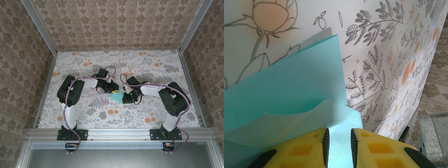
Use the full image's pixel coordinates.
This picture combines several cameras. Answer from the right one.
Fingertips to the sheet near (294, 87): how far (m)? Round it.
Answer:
0.05 m
